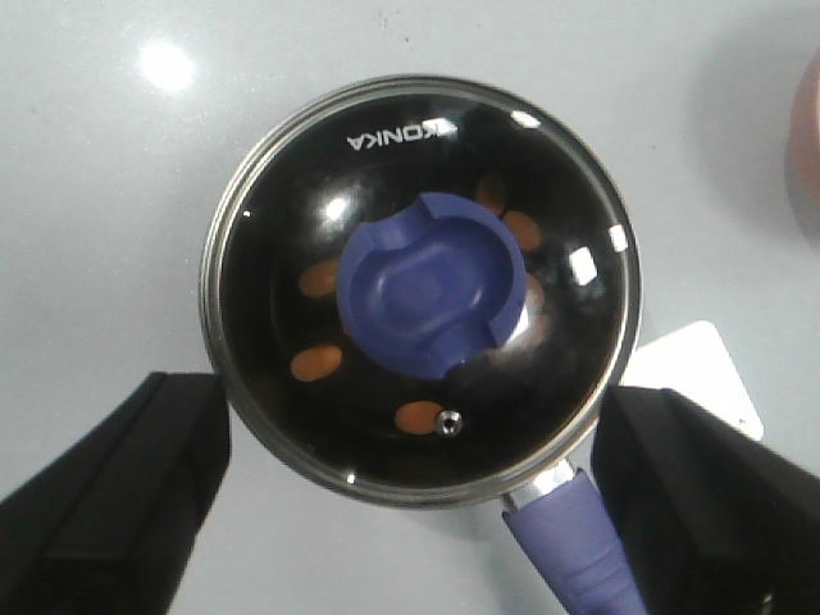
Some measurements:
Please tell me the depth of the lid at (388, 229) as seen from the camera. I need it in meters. Depth: 0.204 m.
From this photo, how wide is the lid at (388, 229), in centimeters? Approximately 17.1 cm.
